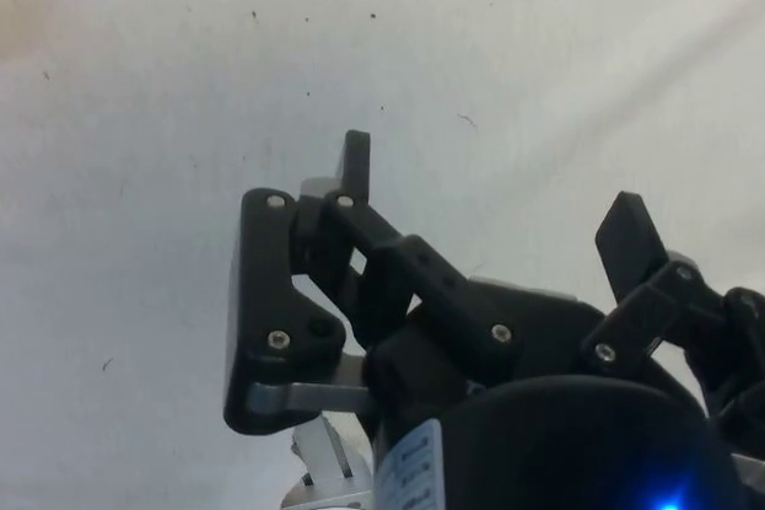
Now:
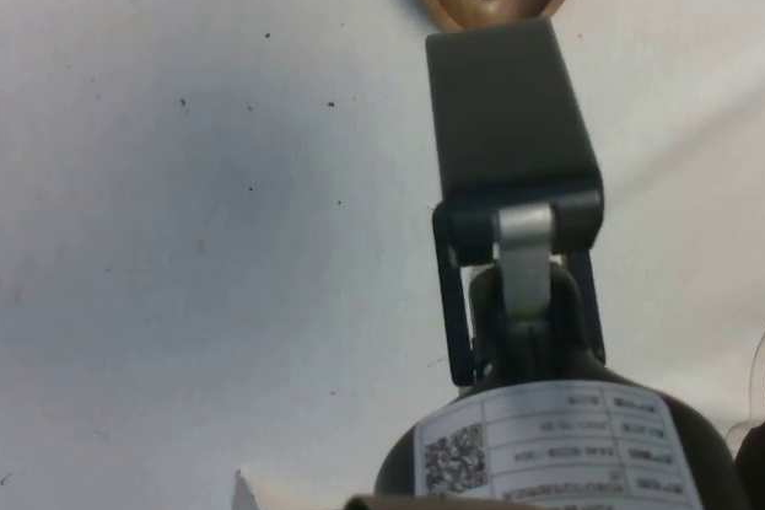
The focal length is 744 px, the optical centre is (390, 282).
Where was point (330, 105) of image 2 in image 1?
[372, 16]
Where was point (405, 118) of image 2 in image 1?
[436, 28]
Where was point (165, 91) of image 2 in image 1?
[240, 3]
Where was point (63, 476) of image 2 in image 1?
[154, 364]
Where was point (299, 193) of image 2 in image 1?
[348, 98]
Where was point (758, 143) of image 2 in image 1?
[757, 55]
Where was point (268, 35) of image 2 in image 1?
out of view
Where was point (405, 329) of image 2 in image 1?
[444, 235]
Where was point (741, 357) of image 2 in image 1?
[764, 278]
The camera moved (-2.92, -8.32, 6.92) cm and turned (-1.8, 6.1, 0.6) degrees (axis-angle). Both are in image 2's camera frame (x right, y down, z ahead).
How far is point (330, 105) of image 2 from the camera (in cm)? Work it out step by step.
Same point in image 1: (372, 16)
Lens distortion: small
With the camera's turn undone = (372, 16) rotated by (1.8, -6.1, -0.6) degrees = (289, -12)
Disparity in y = -12 - 105 = -117 px
Pixels from centre = -12 - 282 = -294 px
Depth = (focal length · move down - pixels from centre · move ahead) / disparity = (744 · (-8.32) - (-294) · 6.92) / (-117) = (-6190.08 - (-2034.48)) / (-117) = -4155.6 / (-117) = 35.5 cm
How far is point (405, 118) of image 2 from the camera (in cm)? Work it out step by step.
Same point in image 1: (436, 28)
Lens distortion: small
With the camera's turn undone = (436, 28) rotated by (1.8, -6.1, -0.6) degrees = (354, 2)
Disparity in y = 2 - 118 = -116 px
Pixels from centre = 2 - 282 = -280 px
Depth = (focal length · move down - pixels from centre · move ahead) / disparity = (744 · (-8.32) - (-280) · 6.92) / (-116) = (-6190.08 - (-1937.6)) / (-116) = -4252.48 / (-116) = 36.7 cm
